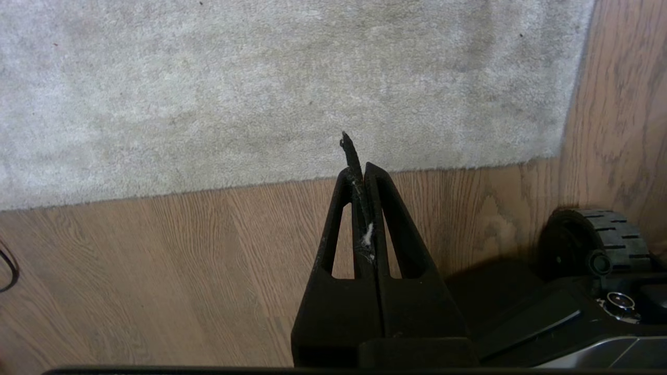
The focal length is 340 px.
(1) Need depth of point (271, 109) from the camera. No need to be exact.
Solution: 18 inches.
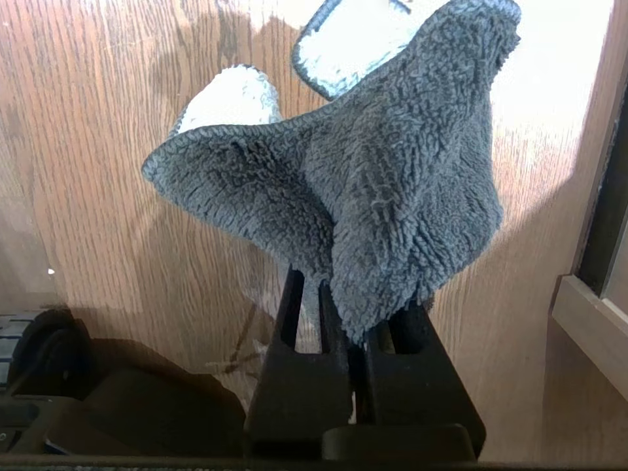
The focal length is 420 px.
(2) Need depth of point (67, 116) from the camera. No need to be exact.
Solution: 17 inches.
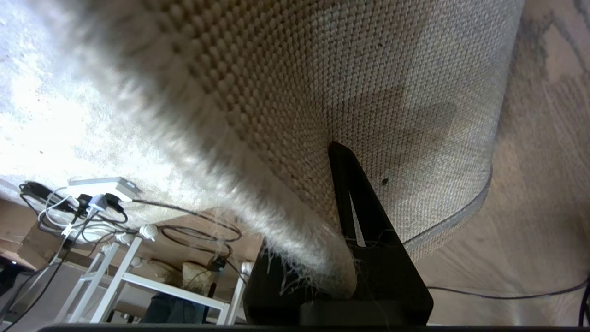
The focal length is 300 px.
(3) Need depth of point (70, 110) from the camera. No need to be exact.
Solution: 25 inches.
